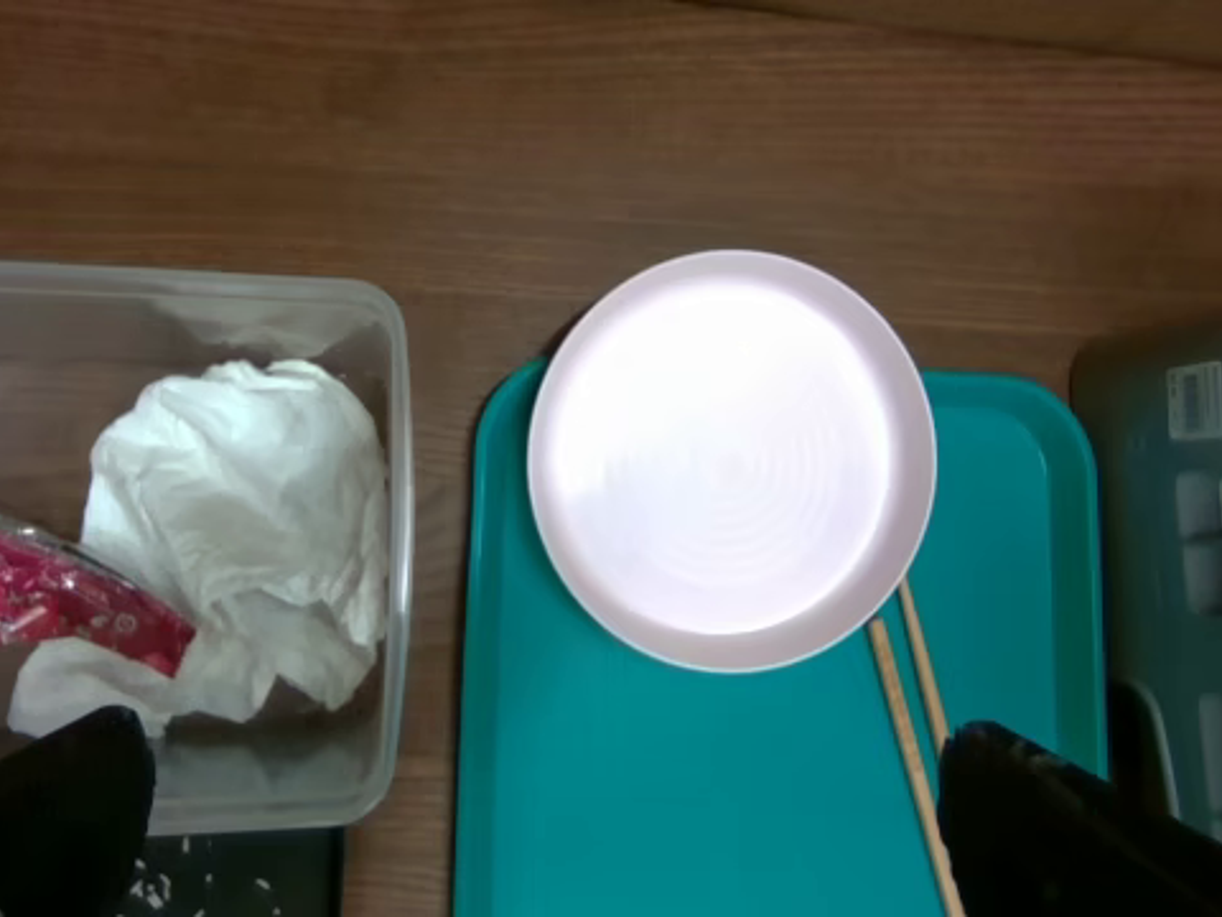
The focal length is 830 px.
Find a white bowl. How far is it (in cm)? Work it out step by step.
Pixel: (737, 454)
Edges: (730, 253), (730, 671)
Apparent size = 671 - 253 = 418 px
Physical size: about 18.9 cm
Depth = focal length * physical size / apparent size = 830 * 18.9 / 418 = 37.5 cm
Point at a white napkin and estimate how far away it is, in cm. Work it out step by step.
Pixel: (238, 500)
Edges: (197, 380), (197, 711)
Apparent size = 711 - 380 = 331 px
Physical size: about 13.8 cm
Depth = focal length * physical size / apparent size = 830 * 13.8 / 331 = 34.6 cm
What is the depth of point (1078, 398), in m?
0.430
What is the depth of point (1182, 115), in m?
0.465
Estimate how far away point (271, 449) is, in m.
0.350
